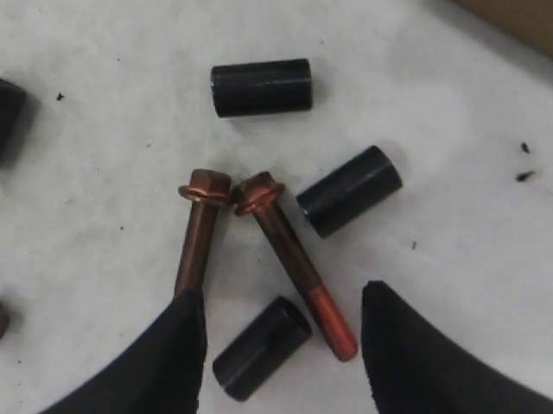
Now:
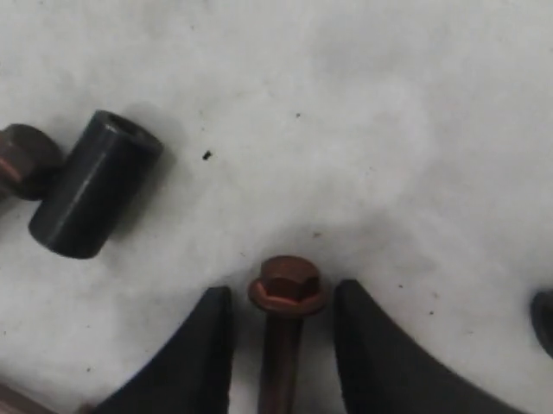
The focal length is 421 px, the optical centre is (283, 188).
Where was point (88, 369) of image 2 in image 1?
out of view
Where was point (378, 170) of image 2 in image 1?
[185, 90]
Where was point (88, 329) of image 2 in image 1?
out of view
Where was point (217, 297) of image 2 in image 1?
on the gripper
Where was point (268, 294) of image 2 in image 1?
moved
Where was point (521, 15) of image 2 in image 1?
out of view
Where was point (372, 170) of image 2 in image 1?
[181, 91]
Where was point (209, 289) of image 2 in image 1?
on the gripper
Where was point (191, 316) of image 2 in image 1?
on the gripper
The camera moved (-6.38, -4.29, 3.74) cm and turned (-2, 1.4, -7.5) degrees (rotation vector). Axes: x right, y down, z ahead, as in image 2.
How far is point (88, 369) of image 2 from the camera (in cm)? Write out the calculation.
Same point in image 1: out of view, so can't triangulate
Depth by eye ≈ 13.0 cm
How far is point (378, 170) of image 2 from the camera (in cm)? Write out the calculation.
Same point in image 1: (185, 90)
Lens distortion: small
Without the rotation = (185, 90) rotated by (2, -1.4, 7.5) degrees = (188, 61)
Parallax in x = 188 - 378 = -190 px
Pixels from centre = 188 - 283 = -95 px
Depth = (focal length × move right - pixels from centre × move ahead) / parallax = (421 × (-6.38) - (-95) × 3.74) / (-190) = (-2685.98 - (-355.3)) / (-190) = -2330.68 / (-190) = 12.3 cm
